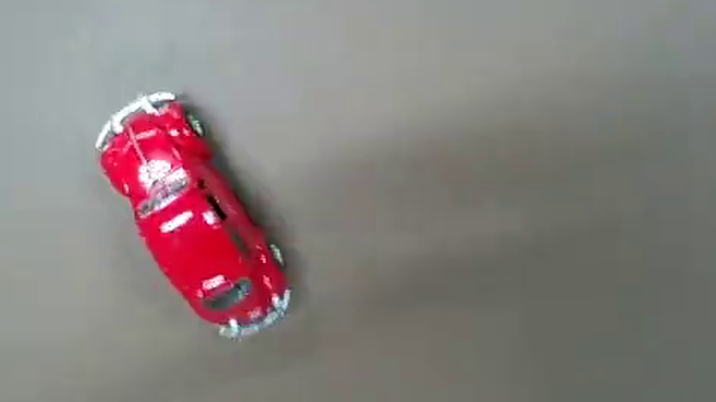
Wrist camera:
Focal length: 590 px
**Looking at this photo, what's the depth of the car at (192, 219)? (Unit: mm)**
around 249 mm

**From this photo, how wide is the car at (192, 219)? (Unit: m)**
around 0.046 m

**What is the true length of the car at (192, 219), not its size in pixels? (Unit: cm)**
around 11.7 cm

